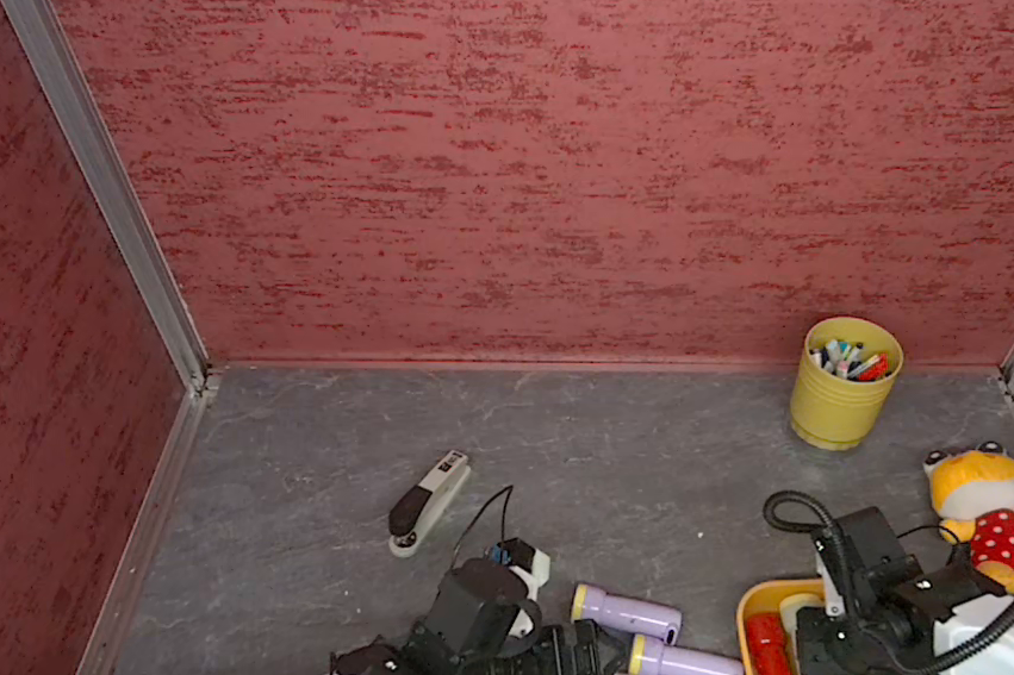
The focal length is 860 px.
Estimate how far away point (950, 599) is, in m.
0.624
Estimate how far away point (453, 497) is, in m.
1.090
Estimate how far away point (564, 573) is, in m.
1.020
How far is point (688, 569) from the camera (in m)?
1.035
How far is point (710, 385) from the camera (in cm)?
122.2
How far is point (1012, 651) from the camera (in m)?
0.564
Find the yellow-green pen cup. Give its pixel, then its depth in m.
(846, 372), 1.056 m
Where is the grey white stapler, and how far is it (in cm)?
(446, 480), 105.9 cm
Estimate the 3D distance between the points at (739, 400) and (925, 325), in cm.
28.2
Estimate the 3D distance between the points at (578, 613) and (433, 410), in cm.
39.1
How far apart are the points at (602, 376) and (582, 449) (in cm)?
14.2
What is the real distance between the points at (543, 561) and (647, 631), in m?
0.199
